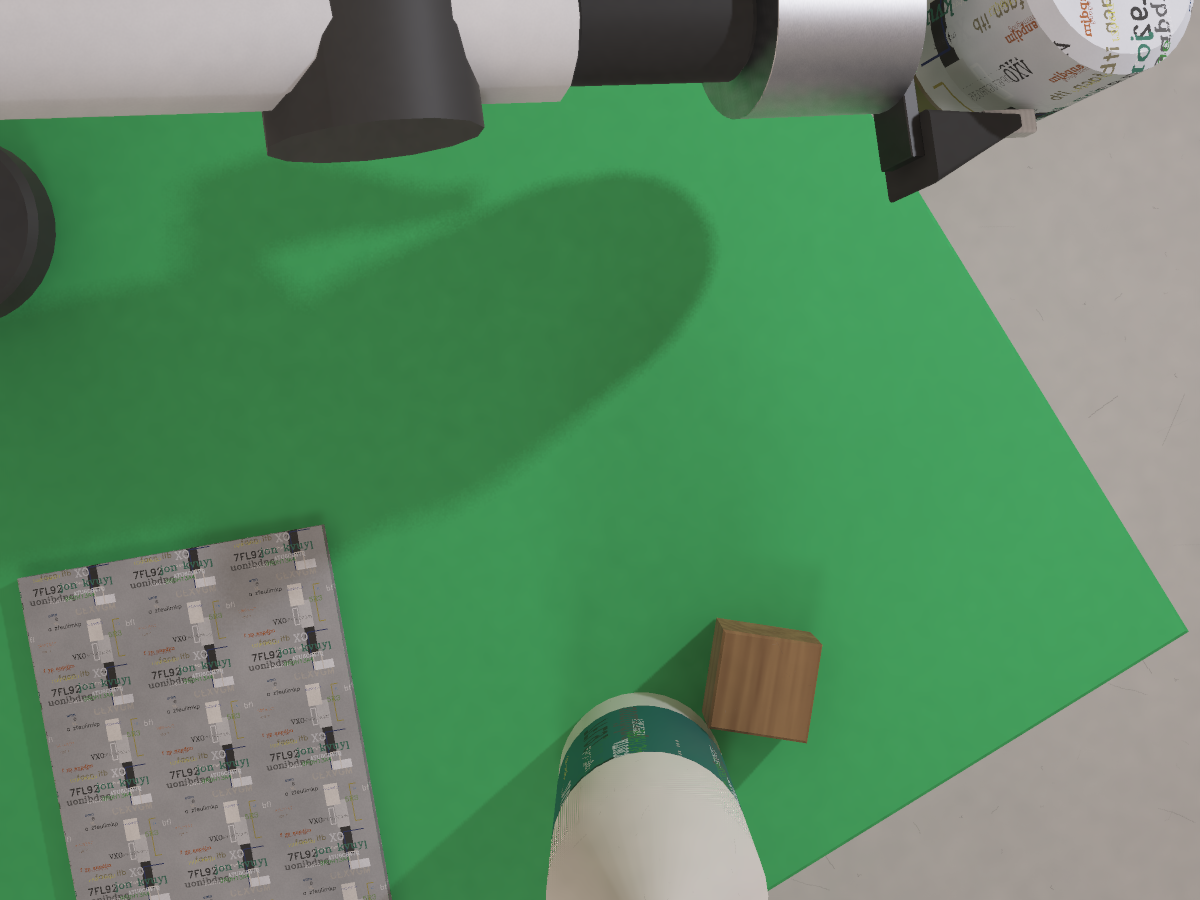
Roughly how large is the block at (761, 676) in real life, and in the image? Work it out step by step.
Physical size ≈ 5.5 cm
Endpoints: (753, 734), (770, 626)
Apparent size = √((770 - 753)² + (734 - 626)²) = 109 px
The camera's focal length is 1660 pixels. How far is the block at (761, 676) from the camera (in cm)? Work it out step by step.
Distance from the camera = focal length · physical size / apparent size = 1660 · 5.5 / 109 = 83.8 cm
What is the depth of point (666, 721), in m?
0.811
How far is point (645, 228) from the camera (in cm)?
88.3
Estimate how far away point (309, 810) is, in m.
0.880
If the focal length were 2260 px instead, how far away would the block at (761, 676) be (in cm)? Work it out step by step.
Distance from the camera = focal length · physical size / apparent size = 2260 · 5.5 / 109 = 114.0 cm
